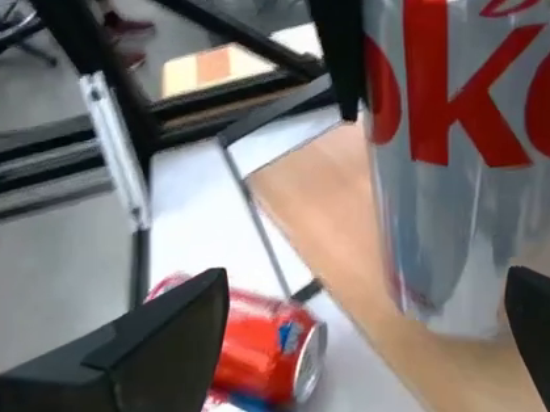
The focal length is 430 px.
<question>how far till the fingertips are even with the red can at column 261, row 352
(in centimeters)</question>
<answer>12.0</answer>
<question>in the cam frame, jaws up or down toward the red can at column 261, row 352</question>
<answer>down</answer>
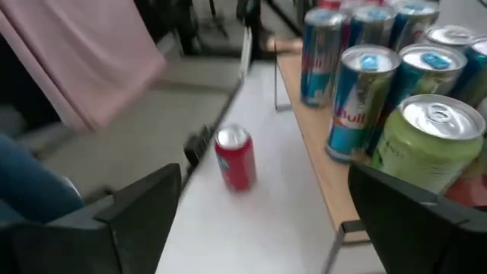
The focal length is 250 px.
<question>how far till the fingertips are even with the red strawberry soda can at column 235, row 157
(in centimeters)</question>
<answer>26.7</answer>
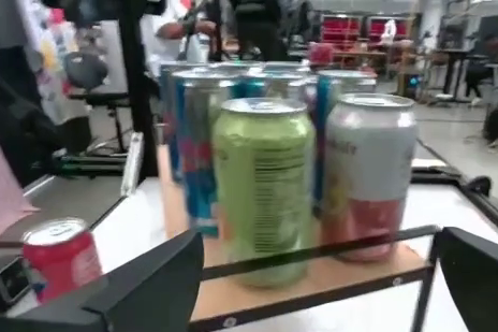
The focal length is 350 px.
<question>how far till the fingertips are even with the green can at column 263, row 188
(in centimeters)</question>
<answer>10.4</answer>
